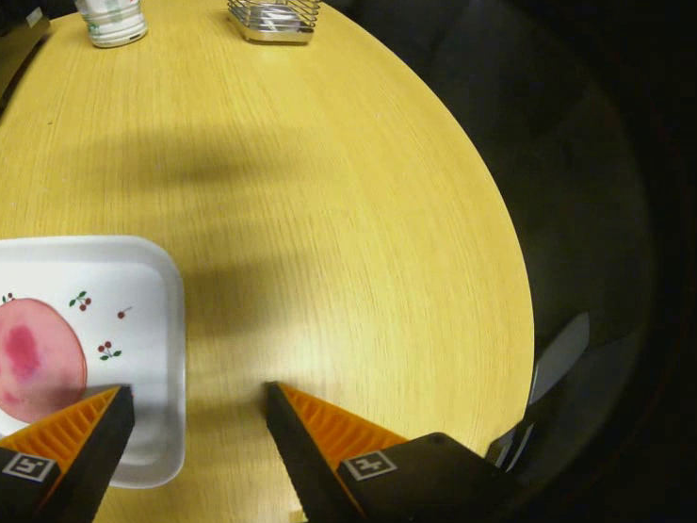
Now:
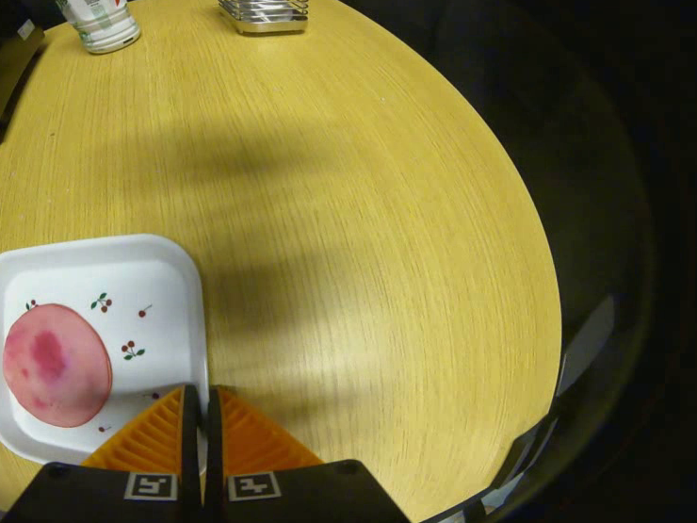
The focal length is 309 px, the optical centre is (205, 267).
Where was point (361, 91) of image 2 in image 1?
[358, 106]
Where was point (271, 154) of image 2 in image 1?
[270, 159]
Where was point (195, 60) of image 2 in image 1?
[200, 62]
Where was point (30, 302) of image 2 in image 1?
[7, 296]
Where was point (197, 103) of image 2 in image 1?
[199, 104]
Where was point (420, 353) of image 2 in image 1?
[401, 356]
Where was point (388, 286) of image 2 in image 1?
[373, 291]
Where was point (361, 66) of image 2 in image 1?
[359, 82]
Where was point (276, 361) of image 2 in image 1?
[259, 360]
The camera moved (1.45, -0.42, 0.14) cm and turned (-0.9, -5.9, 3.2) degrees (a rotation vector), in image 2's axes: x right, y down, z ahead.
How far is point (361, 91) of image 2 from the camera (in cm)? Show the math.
In image 1: (358, 106)
Lens distortion: too large to triangulate
Depth ~ 18.0 cm
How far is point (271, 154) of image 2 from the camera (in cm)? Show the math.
In image 1: (270, 159)
Lens distortion: too large to triangulate
Depth ~ 17.9 cm
